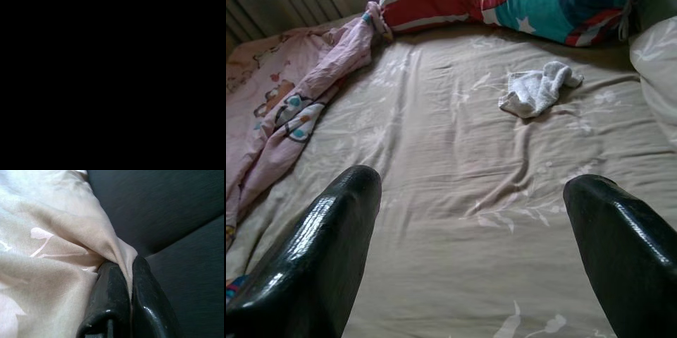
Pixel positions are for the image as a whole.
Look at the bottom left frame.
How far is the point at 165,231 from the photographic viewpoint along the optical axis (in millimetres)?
202

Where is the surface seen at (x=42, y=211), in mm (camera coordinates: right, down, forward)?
(-52, -30, 104)

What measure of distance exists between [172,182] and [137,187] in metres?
0.059

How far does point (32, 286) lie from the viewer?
7.4 centimetres

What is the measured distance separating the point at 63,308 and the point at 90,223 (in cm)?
5.1

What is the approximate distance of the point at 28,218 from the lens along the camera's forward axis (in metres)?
0.104

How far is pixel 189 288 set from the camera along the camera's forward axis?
0.591 ft

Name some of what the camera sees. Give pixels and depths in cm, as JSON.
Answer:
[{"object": "dark panel", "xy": [168, 212], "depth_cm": 19.7}]

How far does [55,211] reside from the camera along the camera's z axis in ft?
0.335

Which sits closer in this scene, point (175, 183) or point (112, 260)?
point (112, 260)

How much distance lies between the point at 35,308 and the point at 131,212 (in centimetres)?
20.7

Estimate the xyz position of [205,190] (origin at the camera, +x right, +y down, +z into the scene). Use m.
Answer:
(0.113, -0.074, 0.166)

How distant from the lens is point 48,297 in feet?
0.239

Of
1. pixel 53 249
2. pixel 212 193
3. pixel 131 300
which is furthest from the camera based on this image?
pixel 212 193

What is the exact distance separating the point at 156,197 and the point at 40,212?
0.168 m

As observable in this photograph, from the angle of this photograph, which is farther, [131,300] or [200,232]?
[200,232]

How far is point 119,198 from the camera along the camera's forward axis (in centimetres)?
25.7

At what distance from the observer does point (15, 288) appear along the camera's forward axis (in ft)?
0.247
